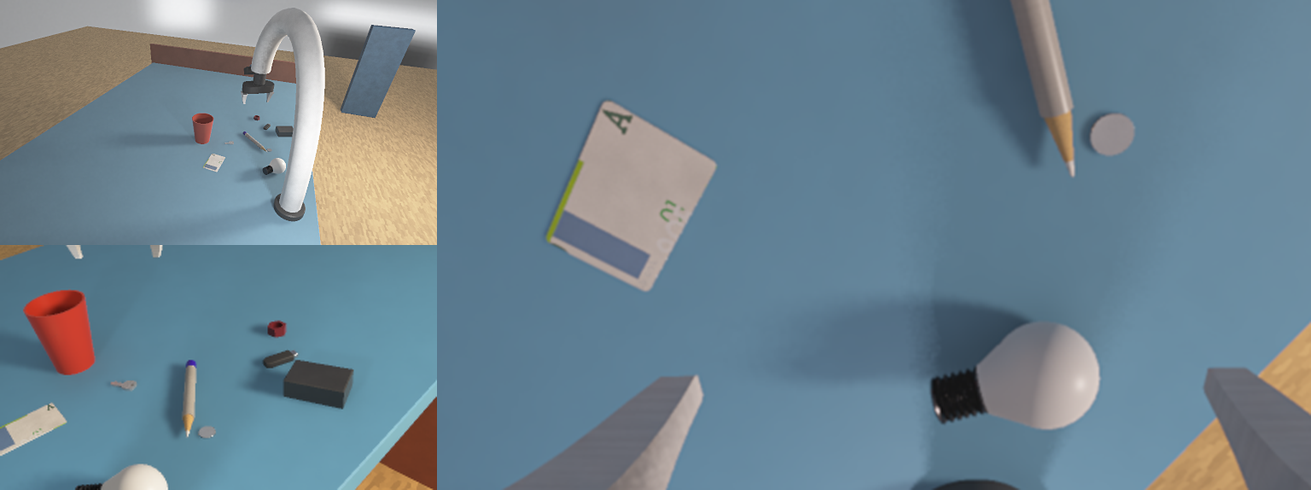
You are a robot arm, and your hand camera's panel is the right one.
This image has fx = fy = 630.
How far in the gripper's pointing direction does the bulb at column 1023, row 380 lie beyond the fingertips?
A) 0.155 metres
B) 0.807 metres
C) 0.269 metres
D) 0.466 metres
A
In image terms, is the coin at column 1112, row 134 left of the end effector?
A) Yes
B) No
B
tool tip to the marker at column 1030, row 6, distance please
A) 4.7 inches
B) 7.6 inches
B
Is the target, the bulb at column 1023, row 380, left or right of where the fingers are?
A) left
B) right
B
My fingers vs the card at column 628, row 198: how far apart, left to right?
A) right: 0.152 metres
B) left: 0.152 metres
B
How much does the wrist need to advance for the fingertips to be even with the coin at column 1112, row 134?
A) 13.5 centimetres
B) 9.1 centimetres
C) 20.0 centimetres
C
